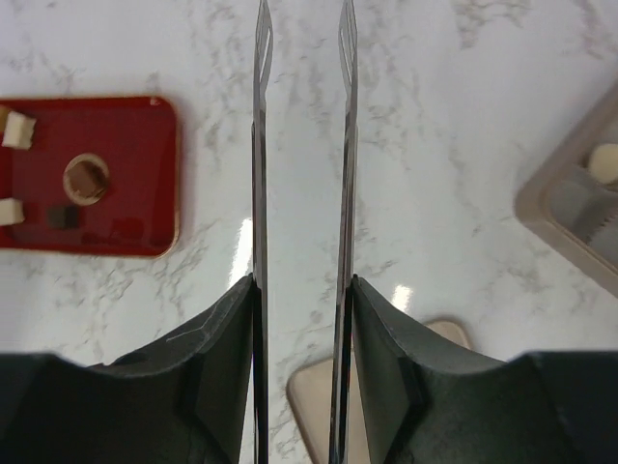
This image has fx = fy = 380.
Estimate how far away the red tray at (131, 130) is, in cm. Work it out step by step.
True size ≈ 16.7 cm
Opposite edges: (90, 99), (90, 253)
Apparent size = 253 - 99 = 154 px
Depth = focal length × true size / apparent size = 380 × 16.7 / 154 = 41.2 cm
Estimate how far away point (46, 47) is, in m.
0.420
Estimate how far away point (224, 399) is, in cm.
8.9
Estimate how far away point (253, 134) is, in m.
0.381
